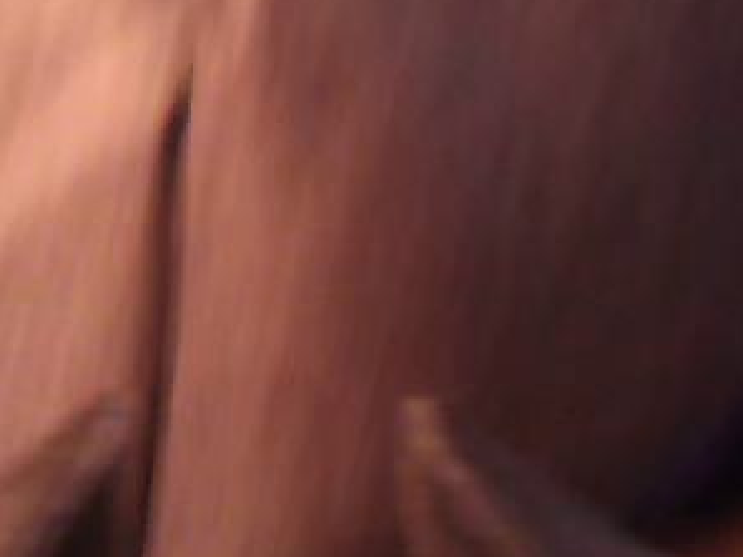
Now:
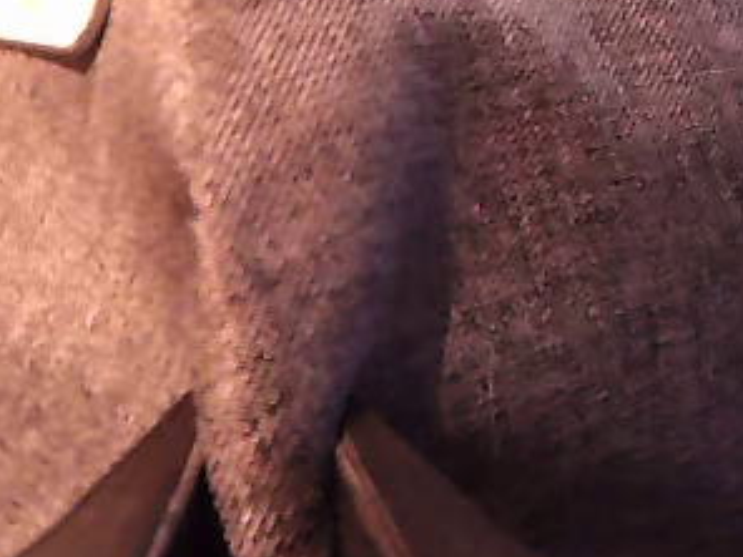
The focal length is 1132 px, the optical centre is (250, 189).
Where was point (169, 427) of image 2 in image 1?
on the gripper
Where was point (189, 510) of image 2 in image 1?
on the gripper
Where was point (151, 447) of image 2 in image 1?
on the gripper
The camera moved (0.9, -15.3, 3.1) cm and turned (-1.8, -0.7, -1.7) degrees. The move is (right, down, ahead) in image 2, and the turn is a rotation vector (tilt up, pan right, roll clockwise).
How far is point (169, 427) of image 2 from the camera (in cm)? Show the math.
In image 1: it moves with the camera, so can't triangulate
Depth by eye ~ 11.8 cm
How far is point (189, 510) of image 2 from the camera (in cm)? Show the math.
In image 1: it moves with the camera, so can't triangulate
Depth by eye ~ 10.3 cm
